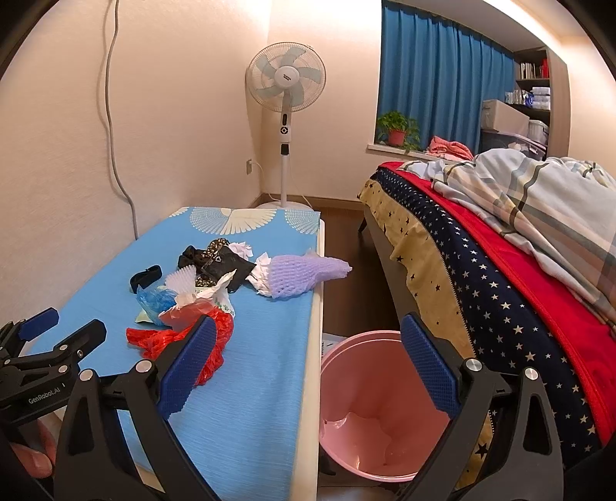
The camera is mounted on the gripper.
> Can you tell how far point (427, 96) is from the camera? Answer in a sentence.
The z-distance from the camera to point (427, 96) is 168.9 cm.
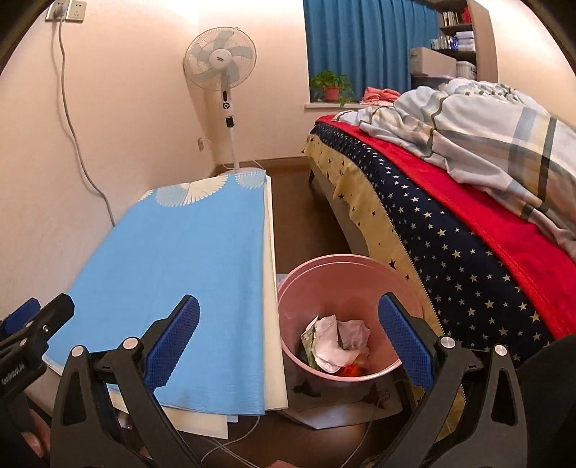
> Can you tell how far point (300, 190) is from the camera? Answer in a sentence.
The z-distance from the camera to point (300, 190) is 137.8 cm.
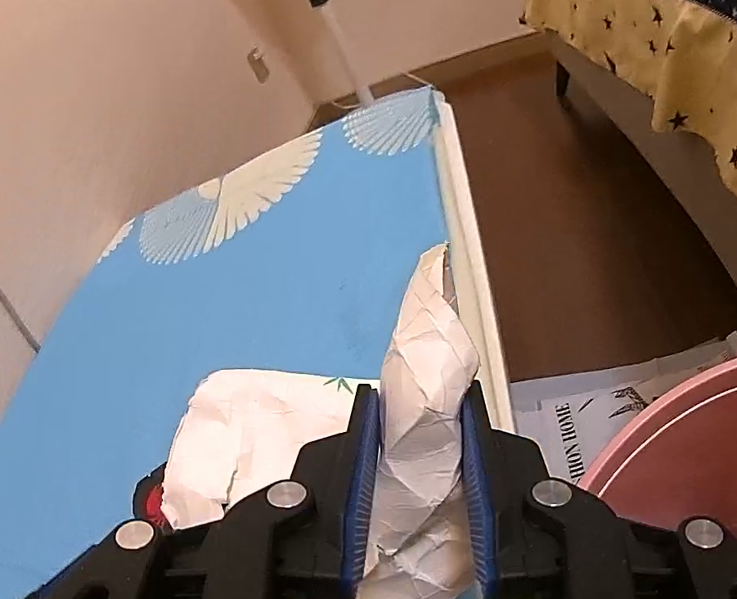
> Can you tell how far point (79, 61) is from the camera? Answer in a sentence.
The z-distance from the camera to point (79, 61) is 60.3 cm.
